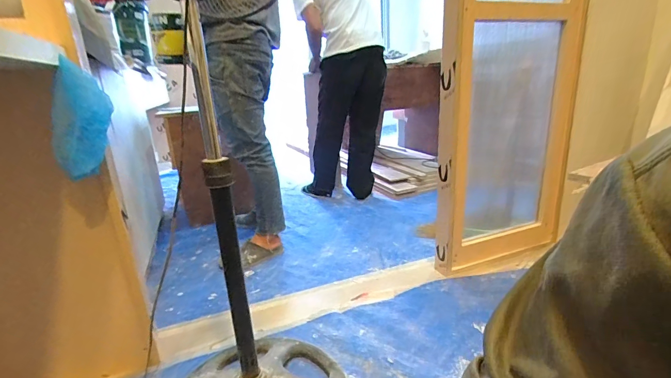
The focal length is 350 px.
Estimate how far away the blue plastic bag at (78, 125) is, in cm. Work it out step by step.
Endpoints: (82, 69), (74, 180)
Real span ≈ 21.2 cm
Apparent span = √((82 − 74)² + (180 − 69)²) = 111 px
Depth = focal length × real span / apparent span = 350 × 21.2 / 111 = 66.8 cm
